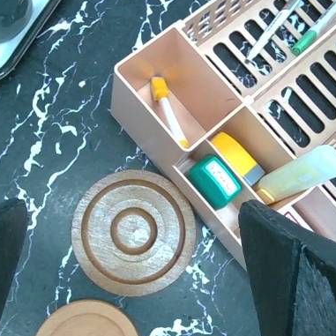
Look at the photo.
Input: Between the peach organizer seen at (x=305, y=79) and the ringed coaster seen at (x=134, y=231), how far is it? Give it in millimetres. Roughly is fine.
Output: 241 millimetres
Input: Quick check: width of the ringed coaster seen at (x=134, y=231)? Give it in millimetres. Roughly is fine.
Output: 108 millimetres
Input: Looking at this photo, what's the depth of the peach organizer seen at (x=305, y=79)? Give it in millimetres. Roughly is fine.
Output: 404 millimetres
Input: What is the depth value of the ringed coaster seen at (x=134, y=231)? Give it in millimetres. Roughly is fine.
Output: 338 millimetres
